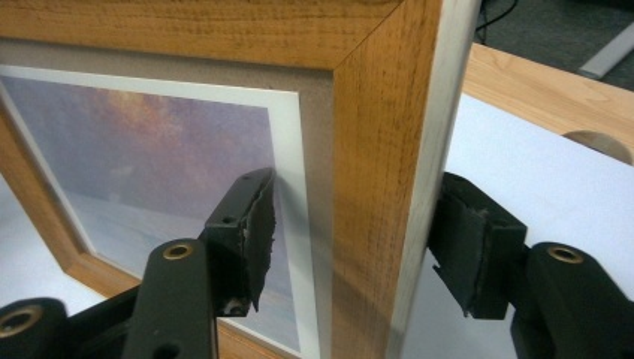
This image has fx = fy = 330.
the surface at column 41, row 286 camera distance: 0.254 meters
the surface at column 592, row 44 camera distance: 1.182 meters
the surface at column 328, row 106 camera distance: 0.072 meters
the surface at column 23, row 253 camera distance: 0.279 meters
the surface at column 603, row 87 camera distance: 0.289 meters
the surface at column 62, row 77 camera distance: 0.120 meters
